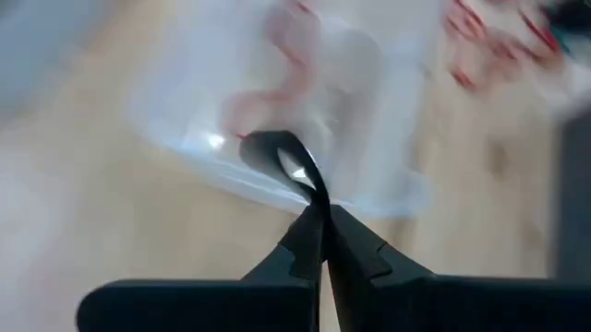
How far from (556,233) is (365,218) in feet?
0.508

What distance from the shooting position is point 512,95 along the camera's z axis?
27.3cm

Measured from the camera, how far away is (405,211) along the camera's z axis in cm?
22.0

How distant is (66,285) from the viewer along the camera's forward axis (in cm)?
17.2

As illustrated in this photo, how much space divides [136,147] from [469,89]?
0.913 feet

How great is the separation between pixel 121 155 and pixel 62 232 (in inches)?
2.28

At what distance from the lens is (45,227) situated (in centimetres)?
18.0

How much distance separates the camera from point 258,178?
8.29 inches

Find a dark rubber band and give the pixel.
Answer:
(281, 158)

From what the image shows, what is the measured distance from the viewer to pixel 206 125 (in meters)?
0.217

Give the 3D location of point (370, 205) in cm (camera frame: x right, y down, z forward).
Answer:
(5.3, 2.6, 21.7)

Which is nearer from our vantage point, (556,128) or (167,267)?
(167,267)

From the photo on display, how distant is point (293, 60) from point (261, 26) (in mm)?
42

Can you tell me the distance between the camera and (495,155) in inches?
9.78

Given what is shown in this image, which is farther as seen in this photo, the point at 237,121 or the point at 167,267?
the point at 237,121

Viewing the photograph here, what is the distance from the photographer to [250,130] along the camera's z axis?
0.221 metres

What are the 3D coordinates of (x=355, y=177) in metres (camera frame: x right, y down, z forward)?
(0.042, 0.006, 0.222)

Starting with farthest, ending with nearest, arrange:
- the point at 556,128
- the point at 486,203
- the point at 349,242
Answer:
the point at 556,128 > the point at 486,203 > the point at 349,242
